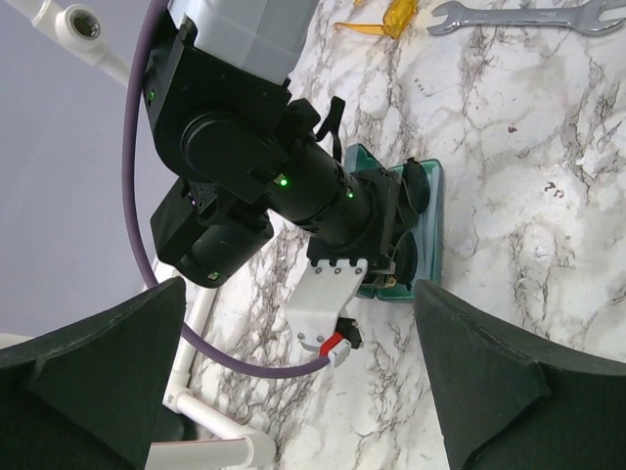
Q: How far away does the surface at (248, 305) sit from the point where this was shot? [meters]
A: Approx. 0.544 m.
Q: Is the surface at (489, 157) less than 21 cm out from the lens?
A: Nope.
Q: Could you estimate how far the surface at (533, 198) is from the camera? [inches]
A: Approx. 14.6 in.
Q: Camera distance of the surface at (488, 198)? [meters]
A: Approx. 0.397 m.
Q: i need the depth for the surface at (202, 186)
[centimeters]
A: Approx. 24.4 cm.
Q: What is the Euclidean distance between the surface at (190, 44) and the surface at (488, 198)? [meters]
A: Approx. 0.331 m.
